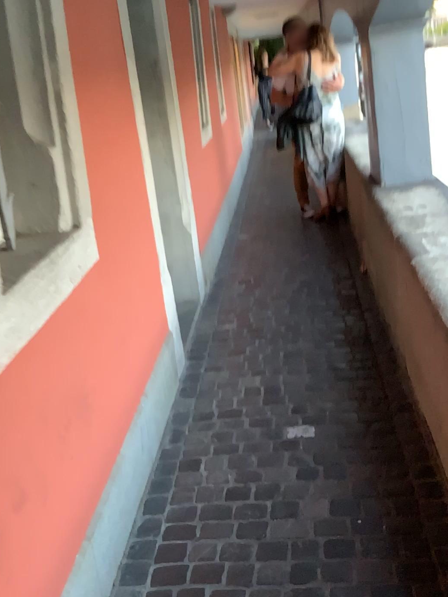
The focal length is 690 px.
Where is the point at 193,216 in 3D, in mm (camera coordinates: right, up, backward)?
(-194, 534, -4466)

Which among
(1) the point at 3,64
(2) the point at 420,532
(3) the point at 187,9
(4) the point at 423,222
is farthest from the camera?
(3) the point at 187,9

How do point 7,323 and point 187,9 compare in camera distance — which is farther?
point 187,9

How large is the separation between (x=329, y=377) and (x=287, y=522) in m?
1.01

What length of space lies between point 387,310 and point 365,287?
0.83 m

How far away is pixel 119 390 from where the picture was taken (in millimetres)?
2365

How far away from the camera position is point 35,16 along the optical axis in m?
1.87

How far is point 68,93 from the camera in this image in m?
1.98

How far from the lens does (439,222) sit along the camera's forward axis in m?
2.91

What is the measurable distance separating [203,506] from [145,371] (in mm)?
612

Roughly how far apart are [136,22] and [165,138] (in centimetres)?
68

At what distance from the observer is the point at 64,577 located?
1.69 m

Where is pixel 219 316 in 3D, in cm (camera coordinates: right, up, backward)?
(-2, -10, -397)

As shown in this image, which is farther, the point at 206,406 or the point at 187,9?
the point at 187,9

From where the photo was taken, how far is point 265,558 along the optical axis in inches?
79.3

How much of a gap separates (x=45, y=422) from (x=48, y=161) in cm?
76

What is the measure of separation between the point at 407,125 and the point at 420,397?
182 cm

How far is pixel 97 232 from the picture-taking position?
2.31 meters

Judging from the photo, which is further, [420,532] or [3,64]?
[420,532]

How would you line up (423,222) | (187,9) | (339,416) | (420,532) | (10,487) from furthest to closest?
(187,9), (423,222), (339,416), (420,532), (10,487)

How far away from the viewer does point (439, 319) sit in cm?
205

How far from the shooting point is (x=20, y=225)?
203 cm

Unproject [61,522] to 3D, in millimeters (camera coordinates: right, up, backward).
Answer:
(-389, -538, -1706)
